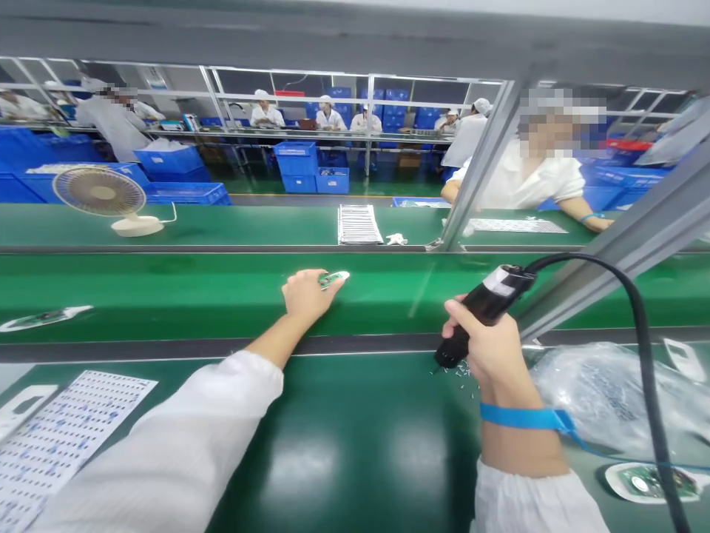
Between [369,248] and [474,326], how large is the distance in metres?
0.45

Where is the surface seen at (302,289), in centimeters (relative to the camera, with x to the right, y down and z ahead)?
(-9.8, 5.6, 44.1)

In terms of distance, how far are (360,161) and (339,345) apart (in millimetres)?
5146

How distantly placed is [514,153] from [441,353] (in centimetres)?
99.7

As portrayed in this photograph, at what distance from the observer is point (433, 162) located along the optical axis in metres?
4.44

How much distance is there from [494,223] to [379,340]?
736 millimetres

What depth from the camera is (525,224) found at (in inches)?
31.80

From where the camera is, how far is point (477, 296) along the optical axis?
0.856 feet

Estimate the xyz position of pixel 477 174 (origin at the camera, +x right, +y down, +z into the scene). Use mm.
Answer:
(250, -249, 447)

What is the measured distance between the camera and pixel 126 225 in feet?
2.34

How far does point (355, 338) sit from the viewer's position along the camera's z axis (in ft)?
1.31

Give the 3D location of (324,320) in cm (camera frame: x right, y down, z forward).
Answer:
(-6.0, 14.4, 47.2)

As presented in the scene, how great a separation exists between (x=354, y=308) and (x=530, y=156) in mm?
998

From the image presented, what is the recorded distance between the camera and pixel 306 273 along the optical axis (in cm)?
46.6

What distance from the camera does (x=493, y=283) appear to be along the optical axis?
236 mm

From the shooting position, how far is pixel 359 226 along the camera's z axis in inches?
28.84

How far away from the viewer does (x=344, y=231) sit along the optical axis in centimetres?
71.0
